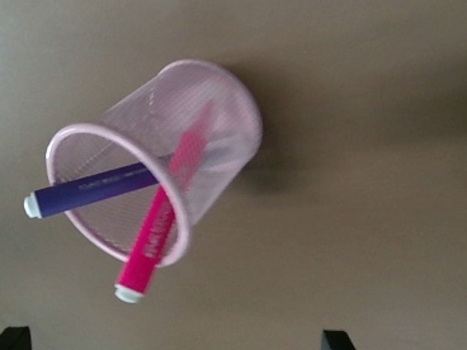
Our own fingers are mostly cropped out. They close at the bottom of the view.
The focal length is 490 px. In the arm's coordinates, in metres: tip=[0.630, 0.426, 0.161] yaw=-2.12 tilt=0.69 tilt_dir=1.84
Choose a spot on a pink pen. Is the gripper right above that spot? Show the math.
Pink pen: at (151, 242)
Where the gripper would land: (331, 127)
Offset right in the picture ≈ -0.056 m
Offset up in the picture ≈ -0.031 m
Picture right, in the arm's axes = (cos(yaw), sin(yaw)) = (cos(-2.12), sin(-2.12)) = (-0.522, -0.853)
Picture up, in the arm's axes = (-sin(yaw), cos(yaw)) = (0.853, -0.522)
Move = offset right * picture right + offset up * picture up = -0.056 * (-0.522, -0.853) + (-0.031) * (0.853, -0.522) = (0.003, 0.064) m
New position = tip + move = (0.630, 0.426) + (0.003, 0.064) = (0.633, 0.490) m
Length of the move = sqrt(0.003^2 + 0.064^2) = 0.064 m
Lined up (within 0.02 m)? 0.064 >= 0.02, so no
